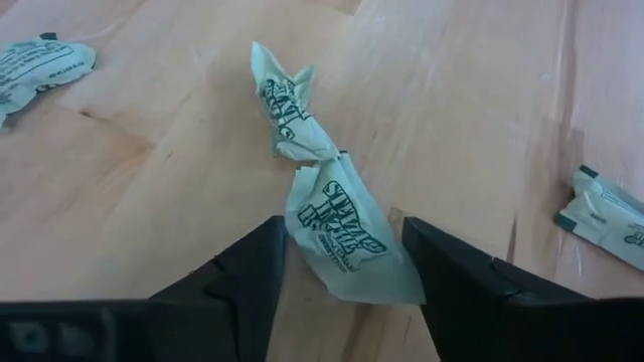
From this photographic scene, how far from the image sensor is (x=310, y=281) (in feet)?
0.349

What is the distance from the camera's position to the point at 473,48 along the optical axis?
0.483ft

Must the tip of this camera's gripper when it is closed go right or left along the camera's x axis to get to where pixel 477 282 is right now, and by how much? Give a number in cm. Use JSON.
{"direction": "right", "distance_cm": 2.1}

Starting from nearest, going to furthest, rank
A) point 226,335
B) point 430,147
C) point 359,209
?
point 226,335 → point 359,209 → point 430,147

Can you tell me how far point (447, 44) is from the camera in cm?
14.7

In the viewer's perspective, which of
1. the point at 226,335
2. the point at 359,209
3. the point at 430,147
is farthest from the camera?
the point at 430,147

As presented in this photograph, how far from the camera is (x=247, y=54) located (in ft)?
0.445

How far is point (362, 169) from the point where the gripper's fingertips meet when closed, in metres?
0.026

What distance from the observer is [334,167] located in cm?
11.0

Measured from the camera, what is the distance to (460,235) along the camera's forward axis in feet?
0.379

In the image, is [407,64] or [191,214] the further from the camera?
[407,64]

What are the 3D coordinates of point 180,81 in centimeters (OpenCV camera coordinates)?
(-5.5, -3.8, 12.9)

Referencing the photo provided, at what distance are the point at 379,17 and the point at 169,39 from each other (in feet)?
0.303

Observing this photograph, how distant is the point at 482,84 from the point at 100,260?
159mm

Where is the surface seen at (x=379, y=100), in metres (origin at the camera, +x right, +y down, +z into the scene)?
(0.024, -0.032, 0.133)

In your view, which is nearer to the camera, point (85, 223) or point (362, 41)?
point (85, 223)

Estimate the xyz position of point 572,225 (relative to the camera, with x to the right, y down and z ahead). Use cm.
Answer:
(9.2, 1.7, 11.8)

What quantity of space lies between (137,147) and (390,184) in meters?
0.093

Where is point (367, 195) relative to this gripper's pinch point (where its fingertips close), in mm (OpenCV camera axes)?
(5, -13, 1)

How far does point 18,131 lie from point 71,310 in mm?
119

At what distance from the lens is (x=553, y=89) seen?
5.61 inches

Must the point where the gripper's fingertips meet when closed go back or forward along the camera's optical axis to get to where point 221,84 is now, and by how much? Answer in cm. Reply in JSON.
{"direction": "forward", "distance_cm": 2.1}

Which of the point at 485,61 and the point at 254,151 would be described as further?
the point at 485,61

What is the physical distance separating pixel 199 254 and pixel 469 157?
105 millimetres

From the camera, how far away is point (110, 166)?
0.114 m

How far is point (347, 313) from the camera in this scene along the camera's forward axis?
4.09 inches

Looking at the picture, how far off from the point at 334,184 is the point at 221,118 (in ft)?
0.170
